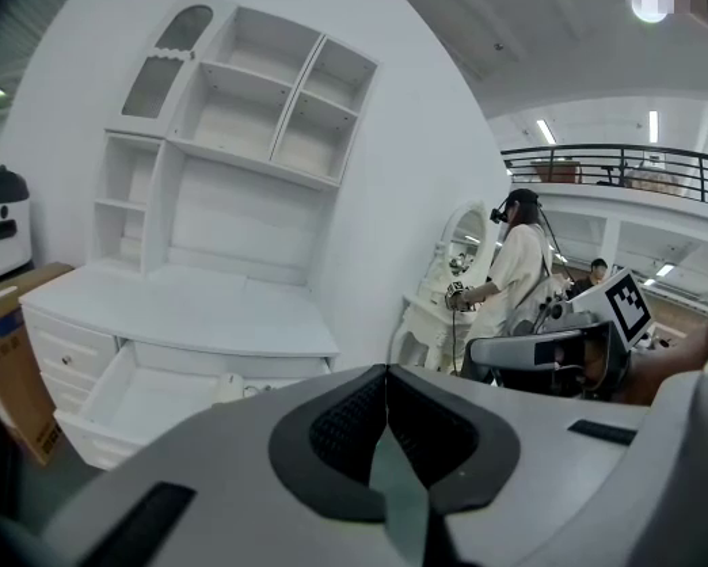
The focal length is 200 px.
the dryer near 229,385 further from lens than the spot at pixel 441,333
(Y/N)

N

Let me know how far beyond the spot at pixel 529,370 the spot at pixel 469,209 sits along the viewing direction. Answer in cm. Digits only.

123.1

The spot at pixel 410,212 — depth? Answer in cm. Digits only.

120.5

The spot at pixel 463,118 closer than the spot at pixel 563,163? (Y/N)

Y

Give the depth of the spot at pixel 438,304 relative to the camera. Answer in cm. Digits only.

133.8

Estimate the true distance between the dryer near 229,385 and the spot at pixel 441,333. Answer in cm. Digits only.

105.3

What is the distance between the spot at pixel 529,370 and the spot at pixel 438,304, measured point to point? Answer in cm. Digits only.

129.1

